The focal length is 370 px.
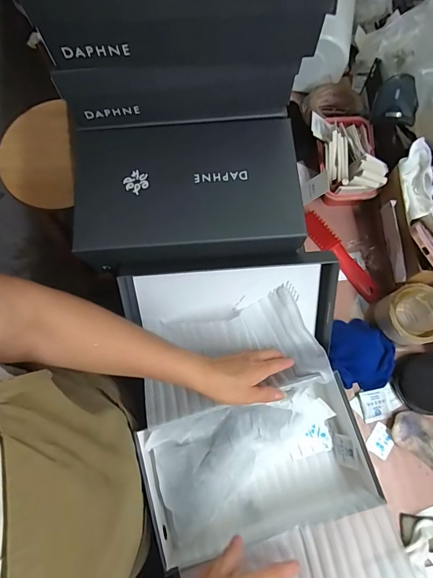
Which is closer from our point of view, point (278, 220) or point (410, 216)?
point (278, 220)

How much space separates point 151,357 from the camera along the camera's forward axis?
1.392 ft

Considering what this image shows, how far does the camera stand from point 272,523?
0.500 meters

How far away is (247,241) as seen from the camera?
0.481 m

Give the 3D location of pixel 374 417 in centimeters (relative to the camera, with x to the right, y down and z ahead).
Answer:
(24.9, 20.3, 58.9)

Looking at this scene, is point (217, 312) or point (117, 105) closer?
point (117, 105)

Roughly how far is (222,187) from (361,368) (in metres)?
0.340

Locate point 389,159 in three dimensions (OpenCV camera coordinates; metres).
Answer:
(0.286, -0.215, 0.621)

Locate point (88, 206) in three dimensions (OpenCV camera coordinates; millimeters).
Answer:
(-167, -107, 486)

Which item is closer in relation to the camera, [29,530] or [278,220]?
[29,530]

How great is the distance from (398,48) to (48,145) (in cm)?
70.6

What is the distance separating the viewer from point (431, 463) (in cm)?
55.9

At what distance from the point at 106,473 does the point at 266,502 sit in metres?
0.299

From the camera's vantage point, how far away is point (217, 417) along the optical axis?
0.515 metres

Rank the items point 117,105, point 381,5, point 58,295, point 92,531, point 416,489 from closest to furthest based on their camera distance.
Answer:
point 92,531, point 58,295, point 117,105, point 416,489, point 381,5

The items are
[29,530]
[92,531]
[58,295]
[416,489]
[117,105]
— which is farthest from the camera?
[416,489]

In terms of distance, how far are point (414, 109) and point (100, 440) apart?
630mm

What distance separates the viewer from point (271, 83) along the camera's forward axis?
1.556 ft

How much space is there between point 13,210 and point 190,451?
1.257 metres

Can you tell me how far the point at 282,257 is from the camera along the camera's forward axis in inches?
21.05

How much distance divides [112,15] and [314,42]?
0.707 ft

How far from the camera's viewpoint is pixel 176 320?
57.8cm

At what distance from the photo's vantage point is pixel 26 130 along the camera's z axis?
0.830 meters
